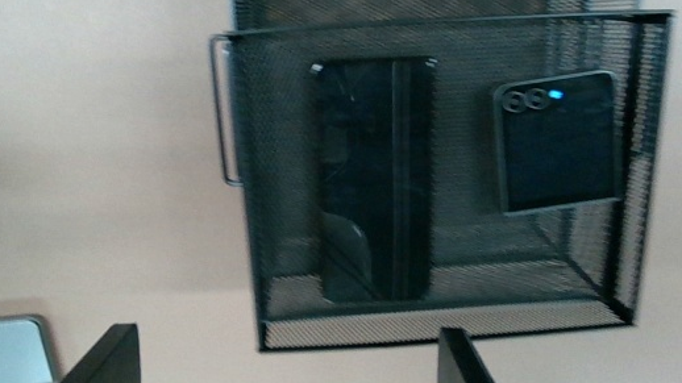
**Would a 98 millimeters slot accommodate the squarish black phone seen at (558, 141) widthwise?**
yes

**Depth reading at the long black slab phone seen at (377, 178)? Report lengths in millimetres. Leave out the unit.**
315

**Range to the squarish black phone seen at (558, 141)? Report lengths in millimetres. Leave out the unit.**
304

